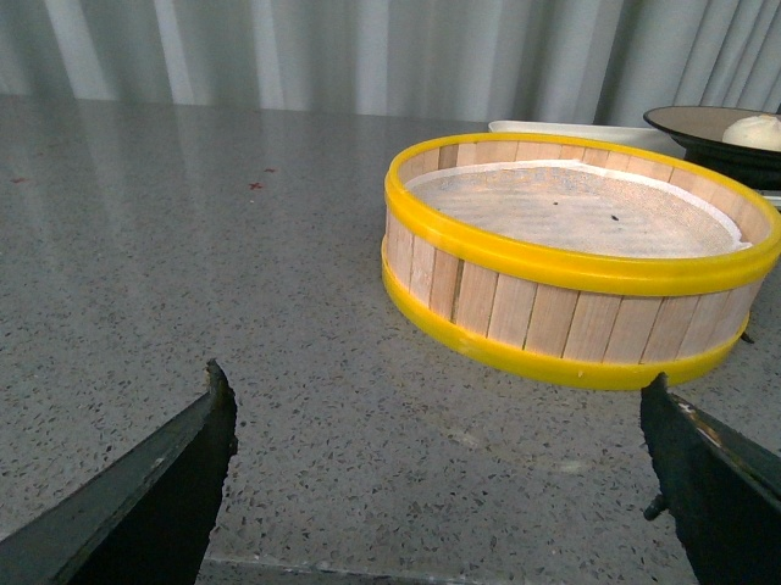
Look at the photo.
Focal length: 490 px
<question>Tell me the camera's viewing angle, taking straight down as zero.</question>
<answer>approx. 59°</answer>
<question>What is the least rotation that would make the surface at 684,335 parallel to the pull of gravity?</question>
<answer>approx. 1°</answer>
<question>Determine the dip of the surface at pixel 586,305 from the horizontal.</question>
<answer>approx. 90°</answer>
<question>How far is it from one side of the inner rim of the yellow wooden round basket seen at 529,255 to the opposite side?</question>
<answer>approx. 8 inches</answer>
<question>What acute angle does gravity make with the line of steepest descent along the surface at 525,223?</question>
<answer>approx. 89°</answer>
